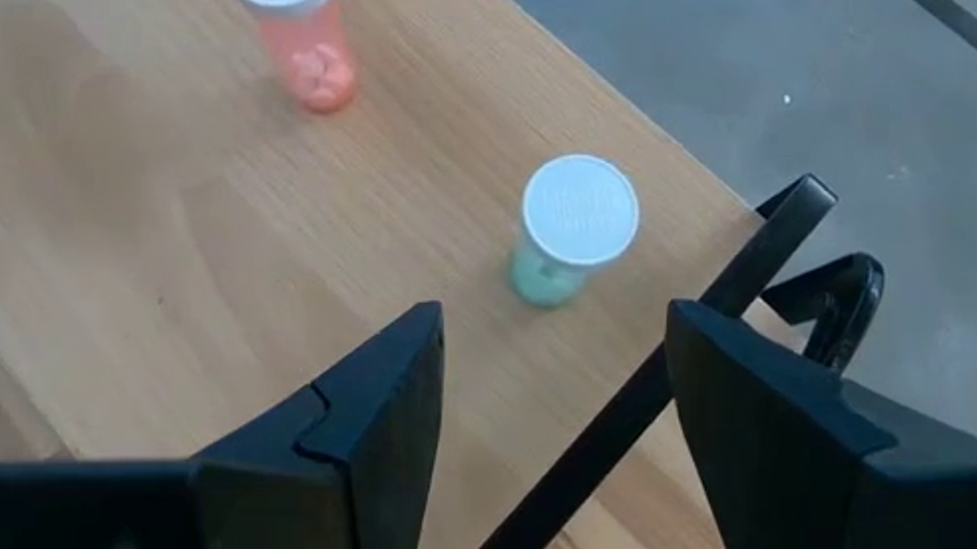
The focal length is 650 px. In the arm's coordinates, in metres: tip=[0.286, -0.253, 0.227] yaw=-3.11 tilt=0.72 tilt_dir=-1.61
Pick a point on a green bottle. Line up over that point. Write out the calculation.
Green bottle: pixel (574, 225)
Where the gripper would land: (523, 384)
Error right in the image: about 0.006 m
Error up in the image: about 0.028 m
Image right, in the arm's axes = (cos(yaw), sin(yaw)) = (cos(-3.11), sin(-3.11)) = (-1.000, -0.032)
Image up, in the arm's axes = (-sin(yaw), cos(yaw)) = (0.032, -1.000)
Move = error right * image right + error up * image up = 0.006 * (-1.000, -0.032) + 0.028 * (0.032, -1.000) = (-0.005, -0.028) m
Goal = tip + move = (0.286, -0.253) + (-0.005, -0.028) = (0.281, -0.281) m
Length of the move = sqrt((-0.005)^2 + (-0.028)^2) = 0.028 m
Lined up before the move (within 0.02 m)? 0.028 >= 0.02, so no
